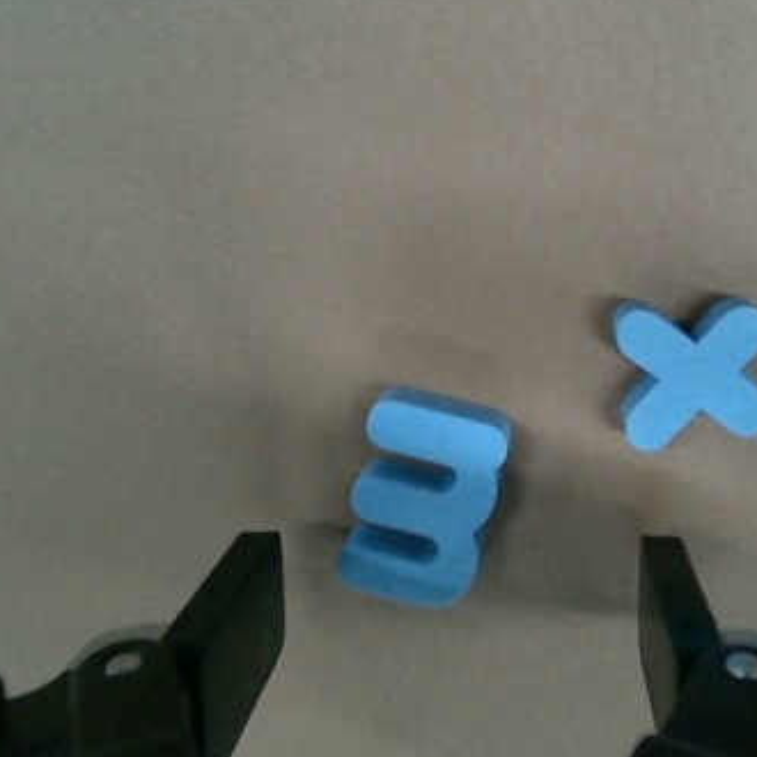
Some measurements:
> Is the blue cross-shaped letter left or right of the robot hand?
I'd say right.
